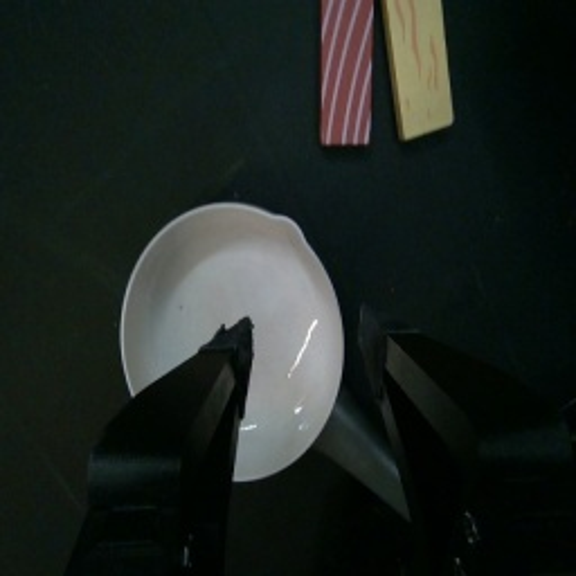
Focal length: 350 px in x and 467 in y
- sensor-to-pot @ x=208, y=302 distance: 0.20 m.
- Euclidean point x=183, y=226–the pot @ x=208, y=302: 0.04 m.
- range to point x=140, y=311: 0.19 m.
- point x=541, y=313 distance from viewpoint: 0.20 m.
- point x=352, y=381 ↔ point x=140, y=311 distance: 0.12 m.
